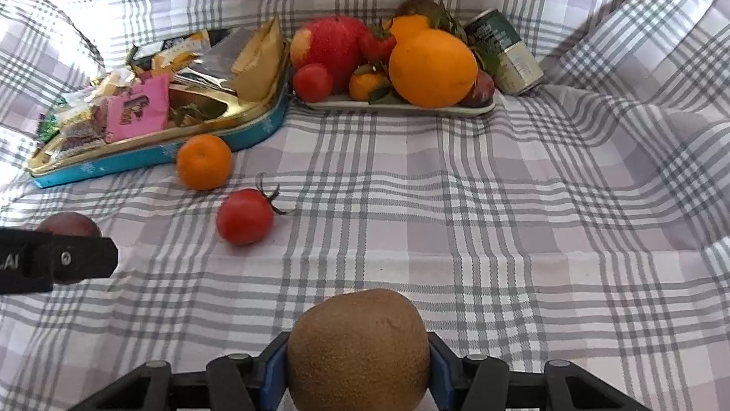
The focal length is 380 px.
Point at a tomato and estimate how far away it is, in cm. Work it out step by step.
Location: (245, 213)
Edges: (227, 241), (265, 193)
Span in the image = sqrt((265 - 227)^2 + (241 - 193)^2) = 61 px
Physical span ≈ 3.8 cm
Distance = focal length * physical span / span in the image = 380 * 3.8 / 61 = 23.7 cm
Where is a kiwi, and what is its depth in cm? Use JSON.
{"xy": [358, 353], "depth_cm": 10.5}
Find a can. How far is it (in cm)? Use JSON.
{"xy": [499, 46], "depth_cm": 33.6}
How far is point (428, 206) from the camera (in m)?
0.246
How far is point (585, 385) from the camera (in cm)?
7.3
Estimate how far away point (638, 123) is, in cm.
22.2
